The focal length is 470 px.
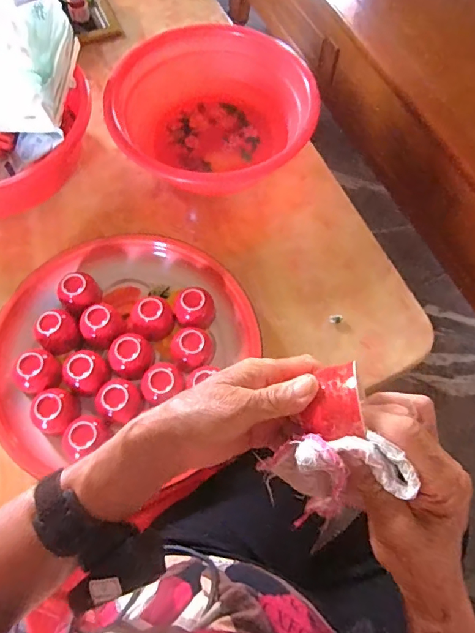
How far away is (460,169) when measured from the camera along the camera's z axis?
1033 millimetres

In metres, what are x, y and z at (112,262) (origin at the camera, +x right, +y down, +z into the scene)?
(-0.175, -0.076, 0.652)

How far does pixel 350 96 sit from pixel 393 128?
0.567ft

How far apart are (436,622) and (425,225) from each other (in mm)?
1104

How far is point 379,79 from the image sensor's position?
4.000 feet

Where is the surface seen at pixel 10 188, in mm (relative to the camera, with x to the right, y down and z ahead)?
(-299, -168, 613)

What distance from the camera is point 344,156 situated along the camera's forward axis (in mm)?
1435

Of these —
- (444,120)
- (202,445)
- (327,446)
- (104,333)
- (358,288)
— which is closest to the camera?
(327,446)

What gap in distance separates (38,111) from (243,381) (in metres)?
0.50

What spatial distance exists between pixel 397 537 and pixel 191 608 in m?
0.22

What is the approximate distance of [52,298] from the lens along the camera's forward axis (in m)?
0.63

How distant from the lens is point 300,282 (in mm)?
677

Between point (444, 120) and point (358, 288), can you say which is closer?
point (358, 288)

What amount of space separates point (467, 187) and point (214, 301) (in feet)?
2.38

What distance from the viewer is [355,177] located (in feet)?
4.70

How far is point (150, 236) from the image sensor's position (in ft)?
2.18

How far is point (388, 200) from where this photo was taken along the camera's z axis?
135.5cm

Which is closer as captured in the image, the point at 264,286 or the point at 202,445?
the point at 202,445

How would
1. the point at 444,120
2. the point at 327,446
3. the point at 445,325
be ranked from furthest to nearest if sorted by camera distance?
the point at 445,325 > the point at 444,120 > the point at 327,446

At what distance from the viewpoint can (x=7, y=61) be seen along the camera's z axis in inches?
23.04

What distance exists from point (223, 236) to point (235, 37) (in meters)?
0.32

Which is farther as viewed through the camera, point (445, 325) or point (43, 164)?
point (445, 325)

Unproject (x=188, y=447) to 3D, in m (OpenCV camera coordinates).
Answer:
(-0.032, 0.084, 0.300)
